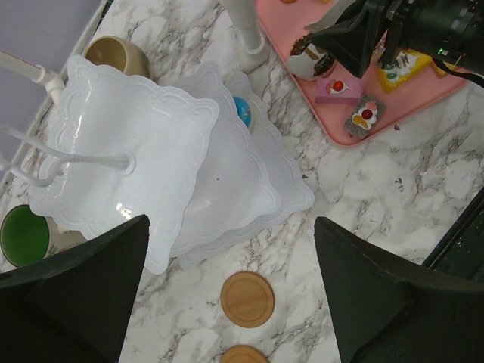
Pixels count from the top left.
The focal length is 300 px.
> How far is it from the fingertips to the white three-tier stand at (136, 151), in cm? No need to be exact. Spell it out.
fifteen centimetres
